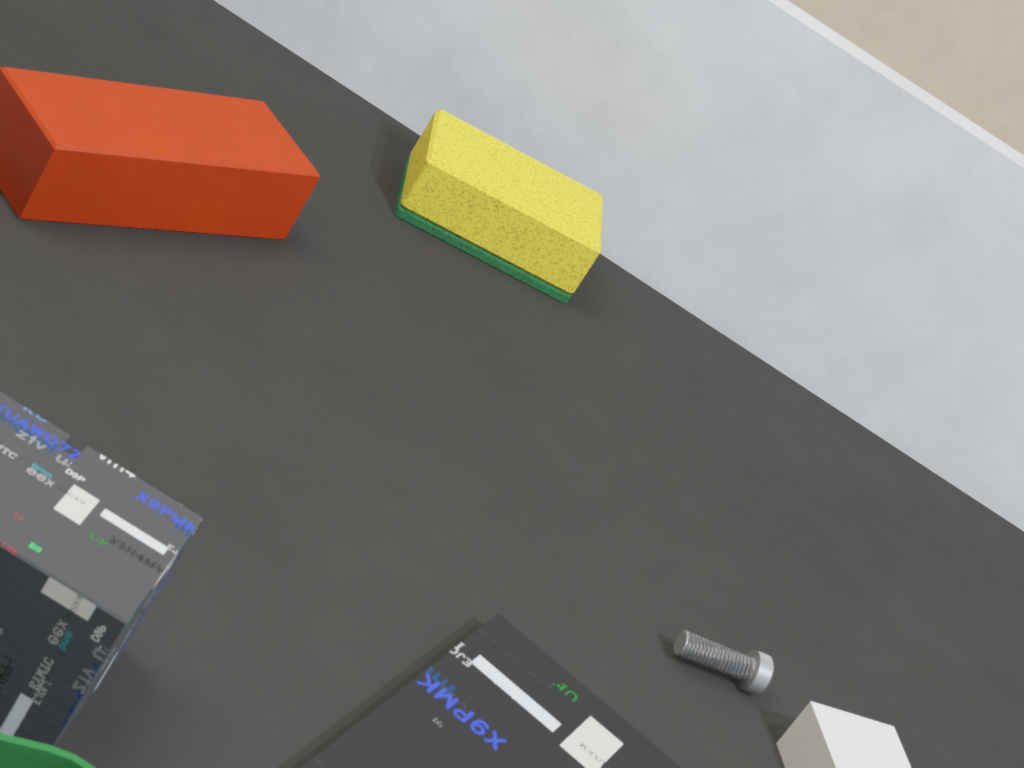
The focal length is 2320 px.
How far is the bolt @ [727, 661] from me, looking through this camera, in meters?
1.023
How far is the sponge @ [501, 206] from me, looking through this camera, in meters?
1.215
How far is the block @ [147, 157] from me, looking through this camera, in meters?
1.047
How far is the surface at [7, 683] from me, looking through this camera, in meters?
0.767
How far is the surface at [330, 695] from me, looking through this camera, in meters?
0.882
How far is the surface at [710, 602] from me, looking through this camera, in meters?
1.080
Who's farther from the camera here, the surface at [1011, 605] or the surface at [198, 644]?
surface at [1011, 605]
